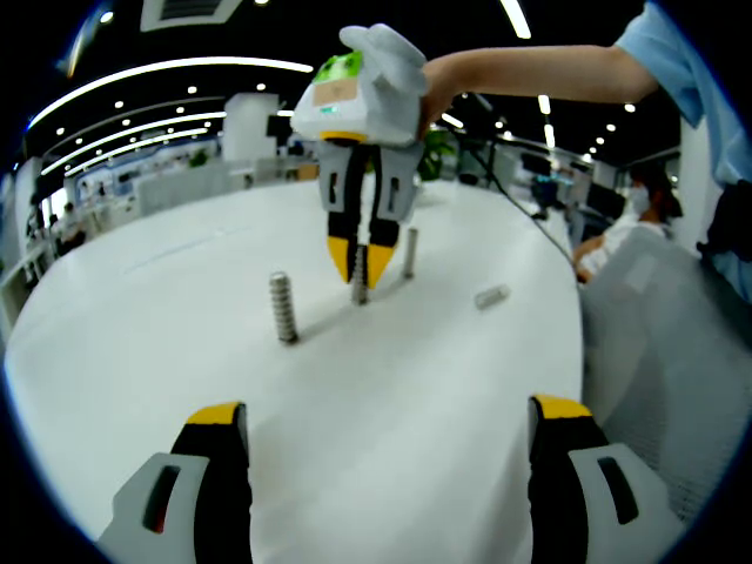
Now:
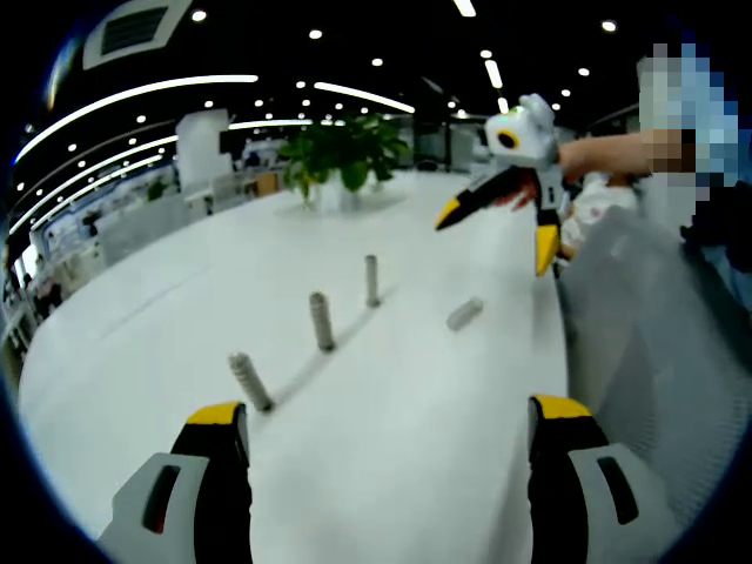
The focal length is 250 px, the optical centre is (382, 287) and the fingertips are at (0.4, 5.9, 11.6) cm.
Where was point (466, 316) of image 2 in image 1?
[493, 299]
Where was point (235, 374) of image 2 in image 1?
[272, 292]
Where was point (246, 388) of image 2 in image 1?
[278, 310]
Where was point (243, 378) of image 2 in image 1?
[279, 298]
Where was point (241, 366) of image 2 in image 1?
[280, 283]
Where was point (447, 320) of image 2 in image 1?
[474, 299]
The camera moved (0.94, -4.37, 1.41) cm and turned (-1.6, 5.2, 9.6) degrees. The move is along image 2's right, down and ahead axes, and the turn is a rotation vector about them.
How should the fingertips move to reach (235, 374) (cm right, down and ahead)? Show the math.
Match in image 1: (272, 292)
Lens distortion: too large to triangulate
Depth by eye: about 13.5 cm
Right of the camera: about -9.6 cm
Down from the camera: about 5.6 cm
Offset = (right, down, depth) - fingertips = (-9.6, 5.6, 13.5) - (0.4, 5.9, 11.6) = (-10.0, -0.3, 1.9) cm
Is that point where the fingertips would close? no
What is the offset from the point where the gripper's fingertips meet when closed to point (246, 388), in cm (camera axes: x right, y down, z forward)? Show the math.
Match in image 1: (278, 310)
Lens distortion: too large to triangulate
Depth by eye: about 14.3 cm
Right of the camera: about -9.4 cm
Down from the camera: about 6.9 cm
Offset = (right, down, depth) - fingertips = (-9.4, 6.9, 14.3) - (0.4, 5.9, 11.6) = (-9.8, 1.0, 2.7) cm
Is that point where the fingertips would close? no
